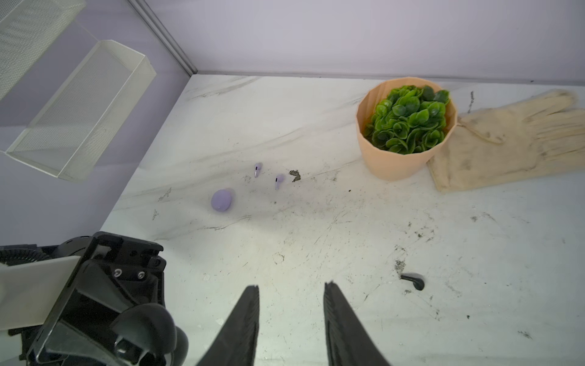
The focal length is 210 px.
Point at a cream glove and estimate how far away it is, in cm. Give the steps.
Location: (506, 142)
Edge pixels: (501, 106), (514, 181)
Apparent span = sqrt((514 - 501)^2 + (181 - 106)^2) = 76 px
Physical span: about 13.5 cm
Depth = focal length * physical span / apparent span = 210 * 13.5 / 76 = 37.3 cm
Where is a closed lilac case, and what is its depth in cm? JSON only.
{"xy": [221, 200], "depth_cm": 48.7}
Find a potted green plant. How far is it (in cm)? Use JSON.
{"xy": [392, 162], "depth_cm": 31.3}
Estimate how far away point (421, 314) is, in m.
0.310
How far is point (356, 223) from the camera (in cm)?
38.8
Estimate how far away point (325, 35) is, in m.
0.485
